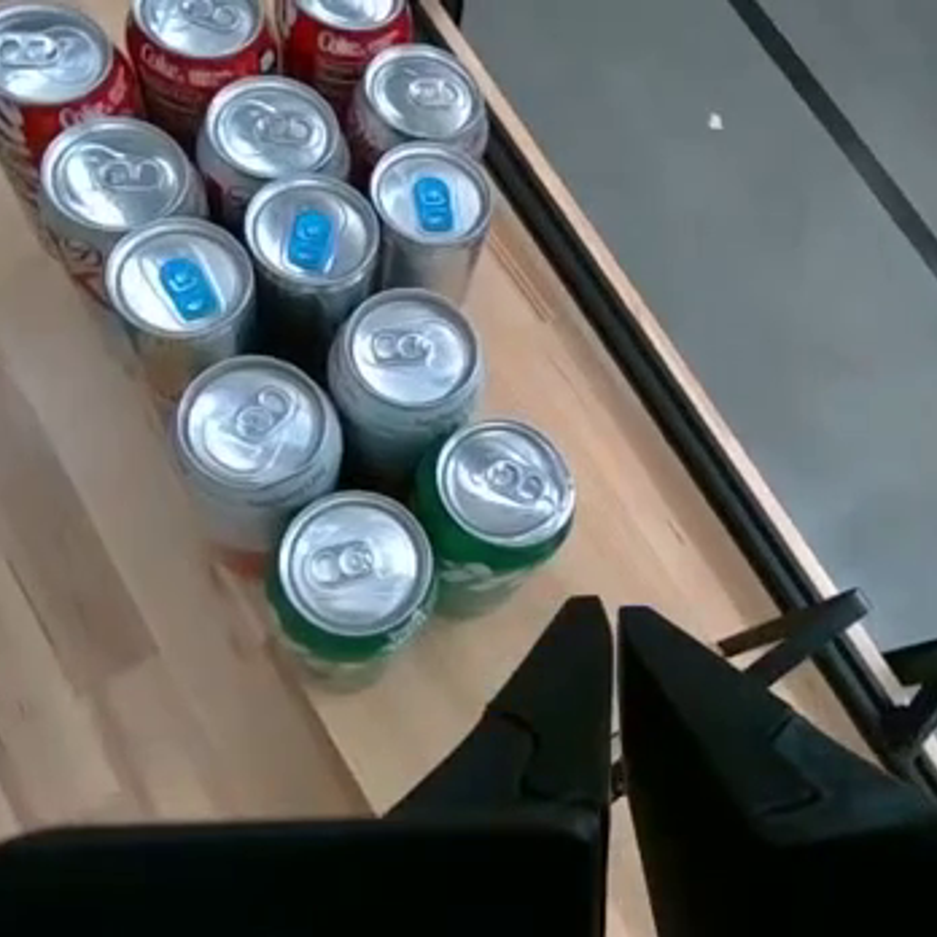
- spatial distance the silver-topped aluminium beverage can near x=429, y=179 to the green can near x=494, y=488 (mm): 138
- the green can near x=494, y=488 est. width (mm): 60
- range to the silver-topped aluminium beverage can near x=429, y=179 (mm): 370
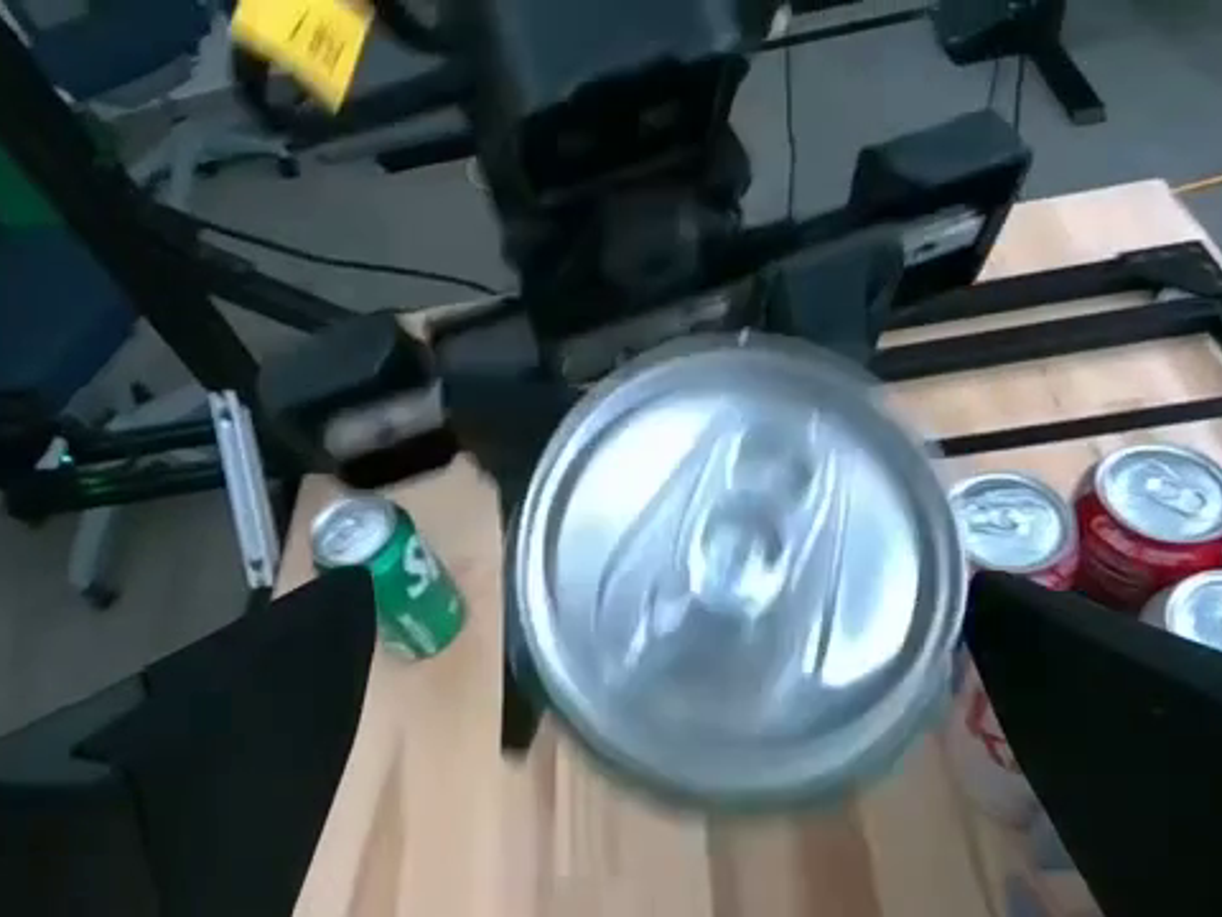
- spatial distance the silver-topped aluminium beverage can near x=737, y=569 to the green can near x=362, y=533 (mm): 428
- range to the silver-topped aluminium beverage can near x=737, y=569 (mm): 98
